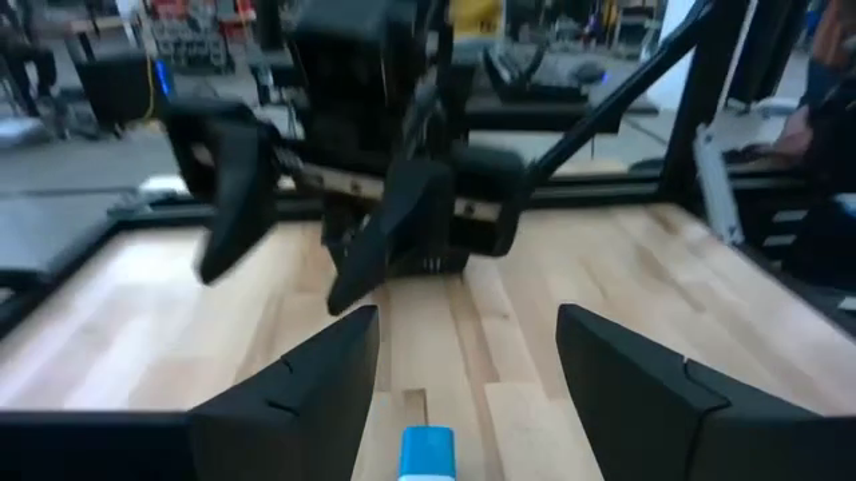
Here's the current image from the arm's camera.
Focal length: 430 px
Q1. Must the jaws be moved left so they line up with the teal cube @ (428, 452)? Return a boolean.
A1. True

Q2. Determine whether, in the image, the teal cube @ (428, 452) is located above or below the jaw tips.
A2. Below.

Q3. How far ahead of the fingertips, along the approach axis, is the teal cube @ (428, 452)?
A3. 90 millimeters.

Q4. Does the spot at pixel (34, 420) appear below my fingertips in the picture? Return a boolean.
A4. True.

